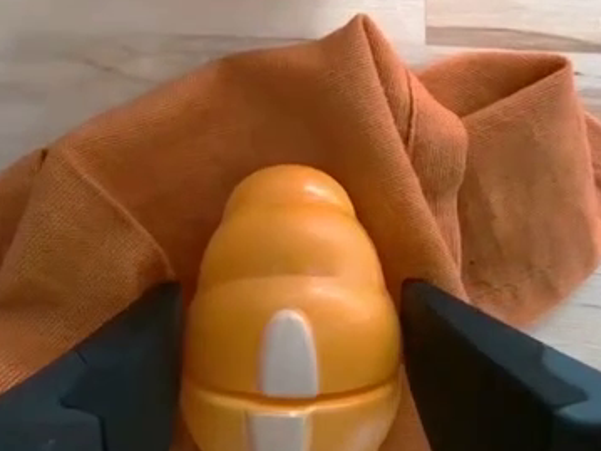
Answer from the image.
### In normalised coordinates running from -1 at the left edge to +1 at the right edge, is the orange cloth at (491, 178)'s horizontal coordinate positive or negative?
Positive.

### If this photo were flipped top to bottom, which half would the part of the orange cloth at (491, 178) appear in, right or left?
Right.

